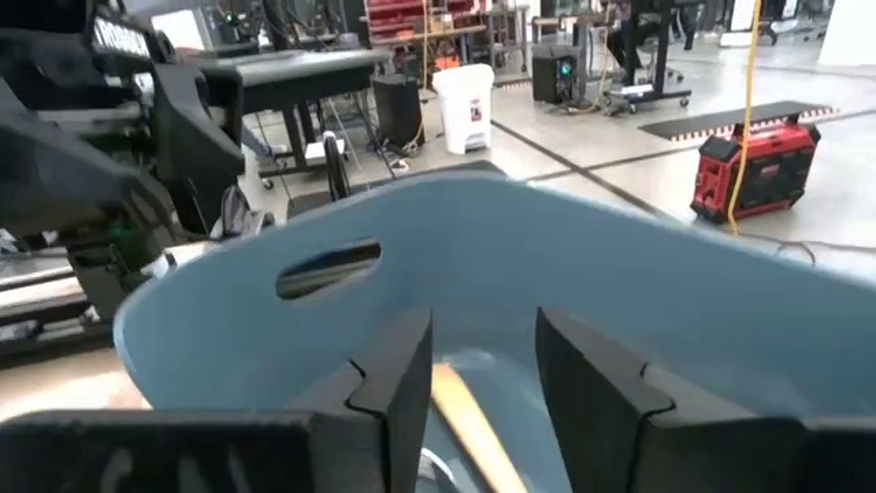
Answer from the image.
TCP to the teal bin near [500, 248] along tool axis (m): 0.151
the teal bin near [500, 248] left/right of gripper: right
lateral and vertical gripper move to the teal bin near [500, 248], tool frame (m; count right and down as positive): 0.023, 0.037
